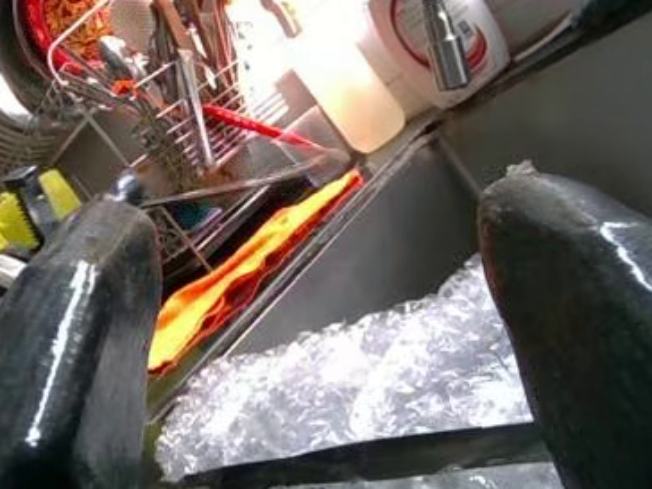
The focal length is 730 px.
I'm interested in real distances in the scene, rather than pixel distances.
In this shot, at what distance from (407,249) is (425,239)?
0.025 m

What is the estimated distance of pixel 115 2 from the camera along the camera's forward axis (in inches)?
29.88

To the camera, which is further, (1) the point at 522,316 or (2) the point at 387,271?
(2) the point at 387,271

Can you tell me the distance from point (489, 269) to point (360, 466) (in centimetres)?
8.5

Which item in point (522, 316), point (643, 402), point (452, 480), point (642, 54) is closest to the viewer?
point (643, 402)

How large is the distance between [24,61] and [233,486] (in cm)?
70.3

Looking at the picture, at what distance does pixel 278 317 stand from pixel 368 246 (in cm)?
11.2

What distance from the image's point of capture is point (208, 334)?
558 mm

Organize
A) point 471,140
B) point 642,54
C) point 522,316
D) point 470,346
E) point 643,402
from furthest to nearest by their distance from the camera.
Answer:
1. point 471,140
2. point 642,54
3. point 470,346
4. point 522,316
5. point 643,402

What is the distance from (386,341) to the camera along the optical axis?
206 mm

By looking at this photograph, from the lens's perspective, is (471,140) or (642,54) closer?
(642,54)

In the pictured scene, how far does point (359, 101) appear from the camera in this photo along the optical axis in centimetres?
76.5

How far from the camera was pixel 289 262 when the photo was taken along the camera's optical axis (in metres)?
0.577

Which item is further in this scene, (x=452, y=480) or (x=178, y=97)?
(x=178, y=97)

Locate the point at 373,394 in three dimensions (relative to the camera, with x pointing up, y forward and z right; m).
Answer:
(-0.039, 0.188, 0.012)

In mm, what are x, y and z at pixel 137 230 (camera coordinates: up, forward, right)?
(2, 88, -24)

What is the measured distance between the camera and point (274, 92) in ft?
2.808

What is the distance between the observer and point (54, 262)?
7.2 centimetres

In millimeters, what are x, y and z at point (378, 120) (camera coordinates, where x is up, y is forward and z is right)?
(130, 768, 54)

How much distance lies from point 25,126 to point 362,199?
1.649ft

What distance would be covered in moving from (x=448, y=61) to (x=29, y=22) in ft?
1.618

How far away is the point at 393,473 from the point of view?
158 mm

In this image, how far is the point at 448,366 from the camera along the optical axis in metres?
0.173
